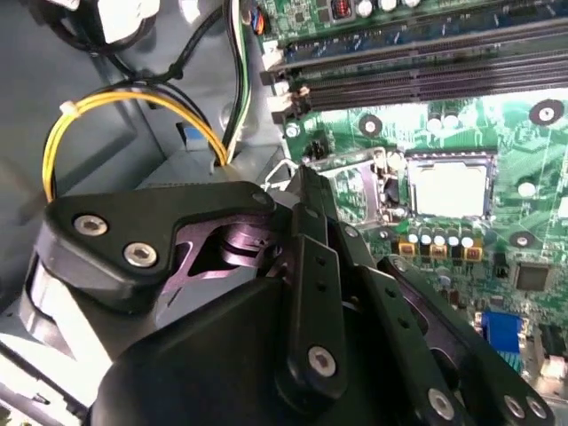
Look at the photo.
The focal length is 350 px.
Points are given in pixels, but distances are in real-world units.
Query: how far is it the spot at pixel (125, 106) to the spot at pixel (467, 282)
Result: Around 25.5 centimetres
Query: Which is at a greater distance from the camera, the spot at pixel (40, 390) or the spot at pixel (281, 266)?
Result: The spot at pixel (40, 390)
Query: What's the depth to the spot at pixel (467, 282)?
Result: Around 22.8 centimetres
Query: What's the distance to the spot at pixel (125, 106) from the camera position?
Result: Around 23.5 centimetres
